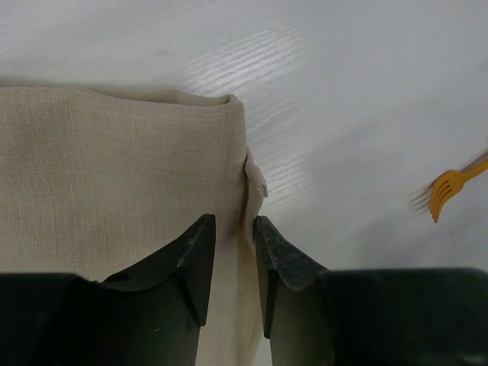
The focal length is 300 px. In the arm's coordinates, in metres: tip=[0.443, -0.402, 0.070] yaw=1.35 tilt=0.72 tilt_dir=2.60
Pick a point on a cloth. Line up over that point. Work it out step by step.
Cloth: at (109, 171)
Spot straight below the gripper: (224, 206)
Error right in the picture: about -0.061 m
Error up in the picture: about 0.022 m
Picture right, in the arm's axes = (cos(yaw), sin(yaw)) = (cos(1.35), sin(1.35)) = (0.219, 0.976)
Picture up, in the arm's axes = (-sin(yaw), cos(yaw)) = (-0.976, 0.219)
Move = error right * picture right + error up * picture up = -0.061 * (0.219, 0.976) + 0.022 * (-0.976, 0.219) = (-0.035, -0.055) m
Goal = tip + move = (0.443, -0.402) + (-0.035, -0.055) = (0.408, -0.457) m
Length of the move = sqrt((-0.035)^2 + (-0.055)^2) = 0.065 m
Lined up already (within 0.02 m)? 0.065 >= 0.02, so no
